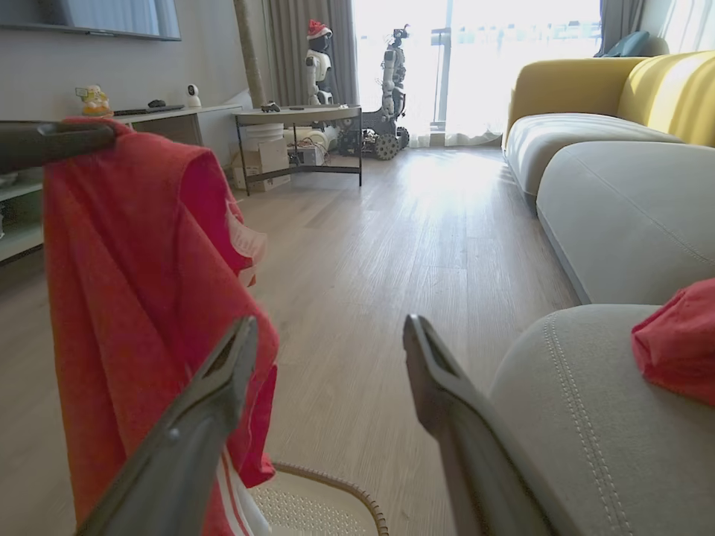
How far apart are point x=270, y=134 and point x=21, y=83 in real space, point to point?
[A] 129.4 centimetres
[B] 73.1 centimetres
A
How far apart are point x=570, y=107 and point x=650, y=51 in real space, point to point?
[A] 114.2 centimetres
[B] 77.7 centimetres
B
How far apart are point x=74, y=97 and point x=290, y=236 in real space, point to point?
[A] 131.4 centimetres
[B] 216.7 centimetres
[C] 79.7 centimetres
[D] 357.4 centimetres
A
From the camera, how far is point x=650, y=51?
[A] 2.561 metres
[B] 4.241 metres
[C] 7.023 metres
A
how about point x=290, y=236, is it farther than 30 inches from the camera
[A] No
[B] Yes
B
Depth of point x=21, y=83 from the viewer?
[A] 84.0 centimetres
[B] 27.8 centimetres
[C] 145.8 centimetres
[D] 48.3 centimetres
C
